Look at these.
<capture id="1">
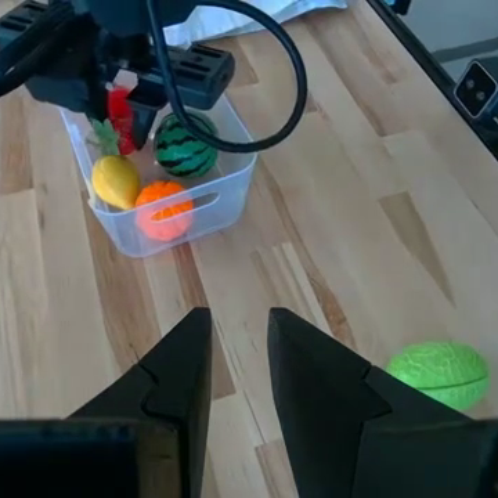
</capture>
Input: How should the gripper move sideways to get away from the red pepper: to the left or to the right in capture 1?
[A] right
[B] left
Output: [A] right
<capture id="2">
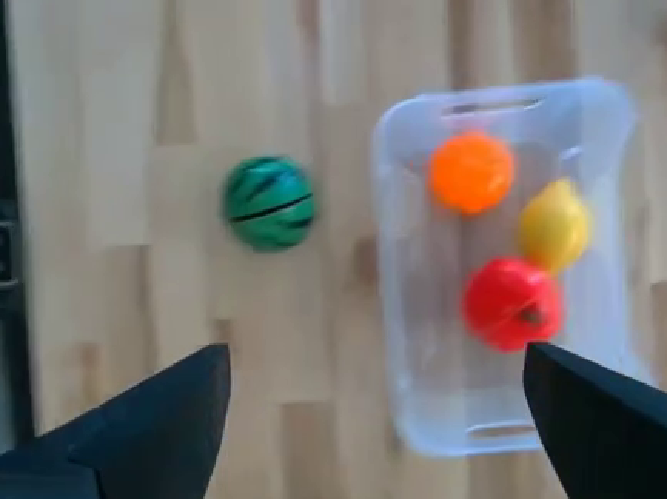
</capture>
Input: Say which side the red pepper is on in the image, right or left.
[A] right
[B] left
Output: [A] right
